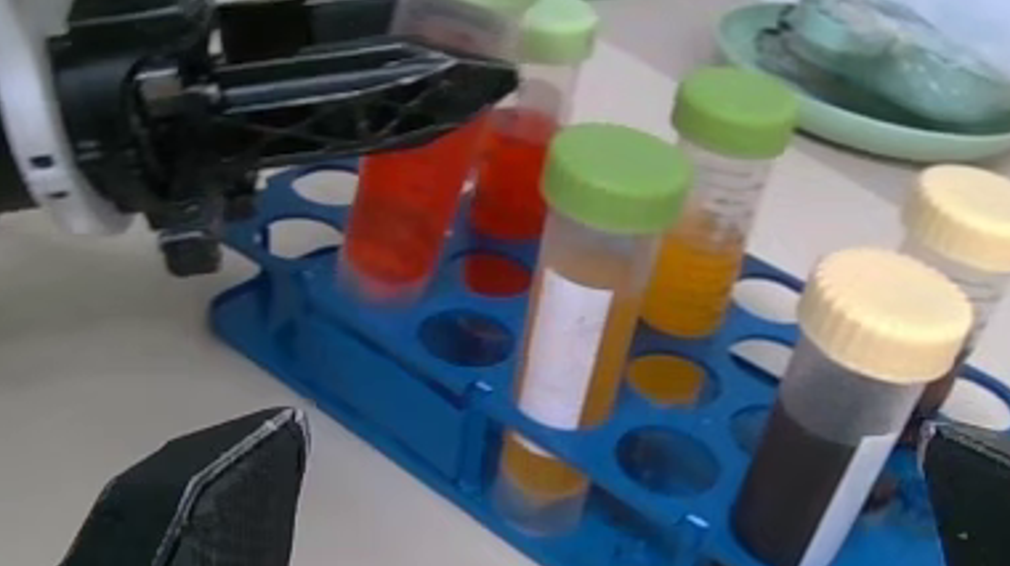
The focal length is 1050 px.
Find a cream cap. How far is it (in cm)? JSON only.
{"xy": [881, 312], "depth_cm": 22.2}
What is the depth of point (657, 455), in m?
0.301
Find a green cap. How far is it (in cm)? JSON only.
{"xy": [615, 179], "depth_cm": 24.5}
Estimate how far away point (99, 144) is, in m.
0.247
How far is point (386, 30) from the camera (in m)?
0.284
